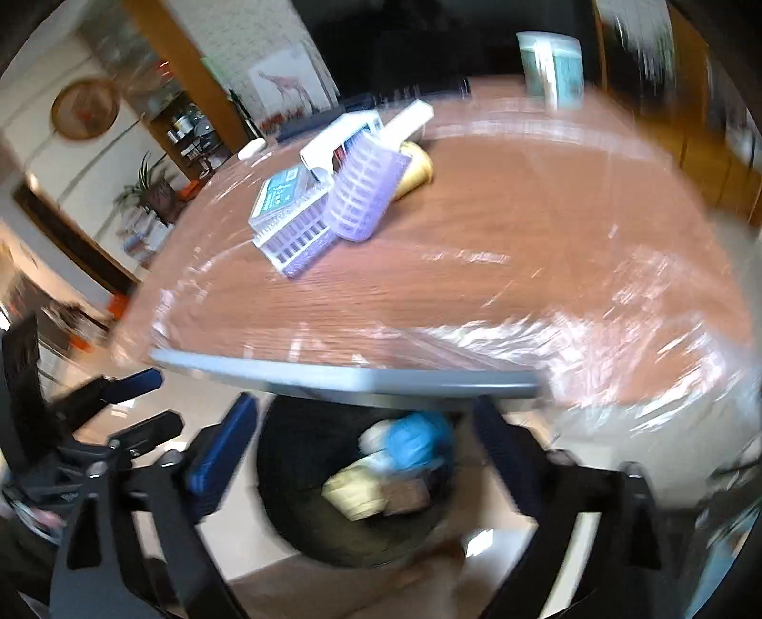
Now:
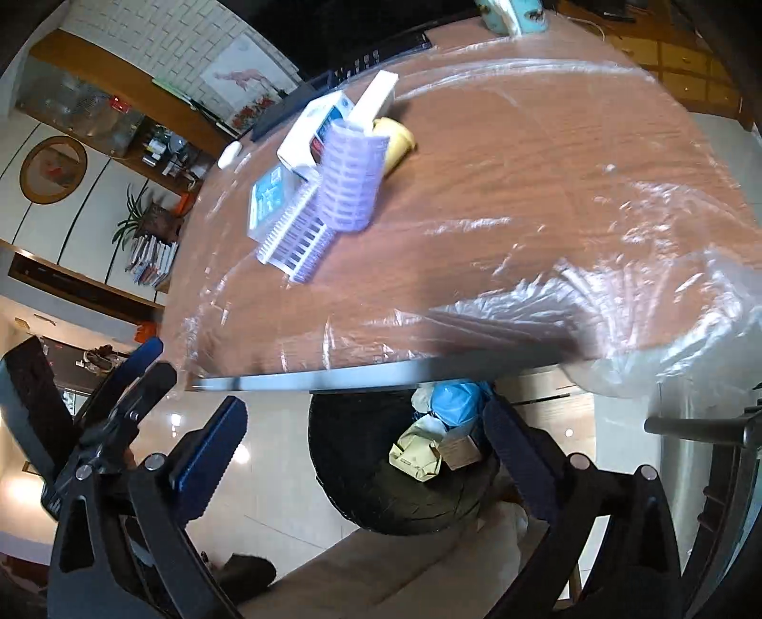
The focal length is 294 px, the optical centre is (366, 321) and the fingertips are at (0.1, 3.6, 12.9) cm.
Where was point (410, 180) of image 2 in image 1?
[419, 207]
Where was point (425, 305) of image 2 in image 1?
[407, 323]
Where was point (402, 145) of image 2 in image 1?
[420, 174]
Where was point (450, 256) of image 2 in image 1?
[442, 282]
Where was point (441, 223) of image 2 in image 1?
[440, 250]
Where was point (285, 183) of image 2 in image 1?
[299, 183]
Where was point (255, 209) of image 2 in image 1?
[262, 200]
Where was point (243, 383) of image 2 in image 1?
[202, 362]
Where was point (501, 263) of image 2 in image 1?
[491, 297]
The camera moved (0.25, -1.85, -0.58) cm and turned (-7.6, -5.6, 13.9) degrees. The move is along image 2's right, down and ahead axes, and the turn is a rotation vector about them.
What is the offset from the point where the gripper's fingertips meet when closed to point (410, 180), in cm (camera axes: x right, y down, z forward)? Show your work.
In image 1: (419, 207)
Lens distortion: too large to triangulate
Depth ≈ 19.7 cm
Right of the camera ≈ 3.2 cm
Down from the camera ≈ -10.4 cm
From the fingertips = (right, down, depth) - fingertips = (3.2, -10.4, 19.7) - (0.1, 3.6, 12.9) = (3.1, -14.0, 6.8) cm
Between the fingers? no
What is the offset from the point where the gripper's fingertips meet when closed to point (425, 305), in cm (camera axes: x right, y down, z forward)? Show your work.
In image 1: (407, 323)
Lens distortion: small
With the camera's turn undone = (407, 323) rotated by (7.6, 5.6, -13.9) degrees = (432, 270)
Disparity in y = 270 - 305 = -35 px
Pixels from centre = 270 - 321 = -51 px
Depth = (focal length * move down - pixels from centre * move ahead) / disparity = (294 * (-1.85) - (-51) * (-0.58)) / (-35) = (-543.9 - 29.58) / (-35) = -573.48 / (-35) = 16.4 cm
Right of the camera = (x - centre x) * depth / focal length = (425 - 366) * 16.4 / 294 = 3.3 cm
Down from the camera = (y - centre y) * depth / focal length = (305 - 321) * 16.4 / 294 = -0.9 cm
From the fingertips = (right, down, depth) - fingertips = (3.3, -0.9, 16.4) - (0.1, 3.6, 12.9) = (3.2, -4.5, 3.5) cm
Between the fingers? no
